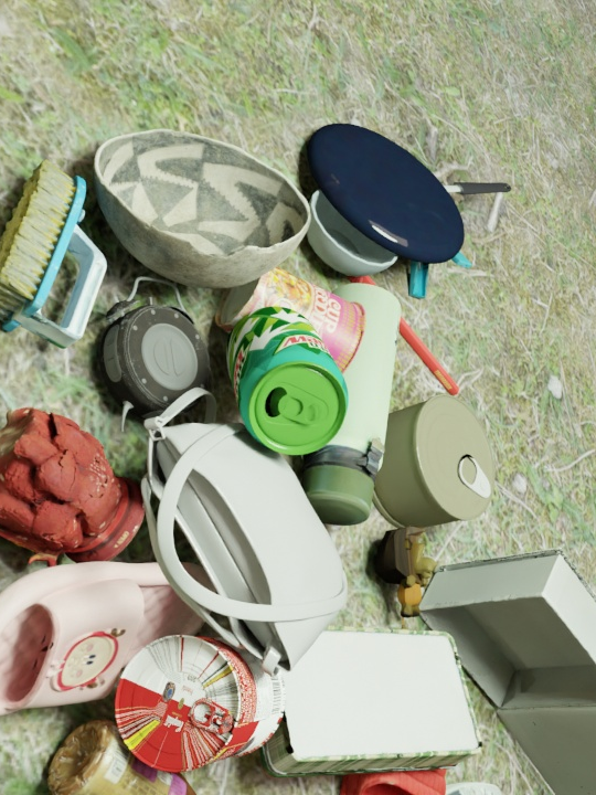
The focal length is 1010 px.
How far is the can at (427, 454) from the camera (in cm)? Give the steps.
Edge pixels: (435, 397), (434, 525)
Physical size parallel to the image plane ≈ 13.0 cm
Apparent size = √((435 - 434)² + (525 - 397)²) = 128 px
Distance from the camera = focal length · physical size / apparent size = 1010 · 13.0 / 128 = 102.6 cm
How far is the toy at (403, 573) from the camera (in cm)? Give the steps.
Edge pixels: (384, 535), (419, 613)
Physical size parallel to the image plane ≈ 8.2 cm
Apparent size = √((419 - 384)² + (613 - 535)²) = 85 px
Distance from the camera = focal length · physical size / apparent size = 1010 · 8.2 / 85 = 97.4 cm
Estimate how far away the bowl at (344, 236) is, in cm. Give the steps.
Edge pixels: (312, 194), (394, 264)
Physical size parallel to the image plane ≈ 11.0 cm
Apparent size = √((394 - 312)² + (264 - 194)²) = 108 px
Distance from the camera = focal length · physical size / apparent size = 1010 · 11.0 / 108 = 102.9 cm
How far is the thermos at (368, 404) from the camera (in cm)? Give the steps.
Edge pixels: (376, 285), (329, 525)
Physical size parallel to the image plane ≈ 22.9 cm
Apparent size = √((376 - 329)² + (525 - 285)²) = 245 px
Distance from the camera = focal length · physical size / apparent size = 1010 · 22.9 / 245 = 94.4 cm
